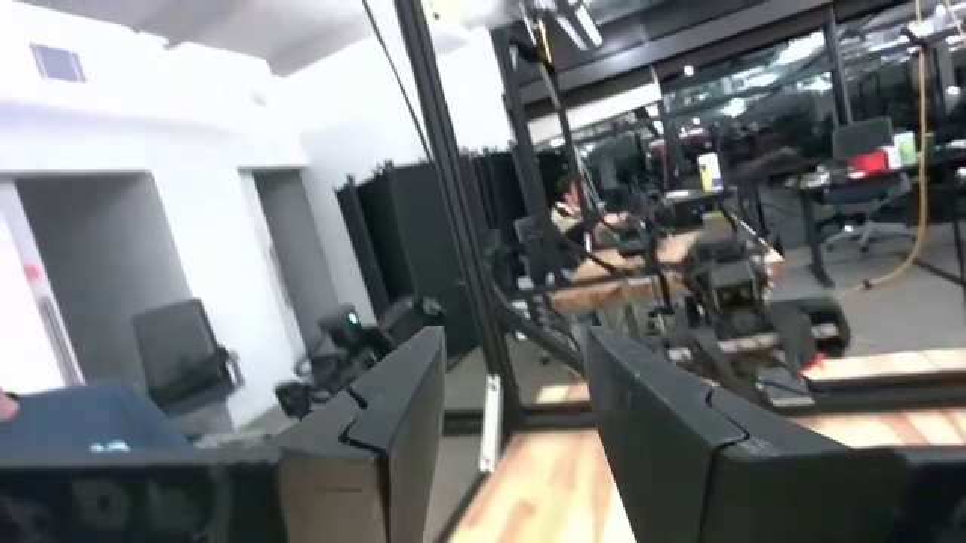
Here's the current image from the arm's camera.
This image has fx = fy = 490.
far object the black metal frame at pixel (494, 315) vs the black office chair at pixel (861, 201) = the black office chair
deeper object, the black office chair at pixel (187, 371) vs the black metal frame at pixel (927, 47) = the black metal frame
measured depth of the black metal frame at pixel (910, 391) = 62.0 centimetres
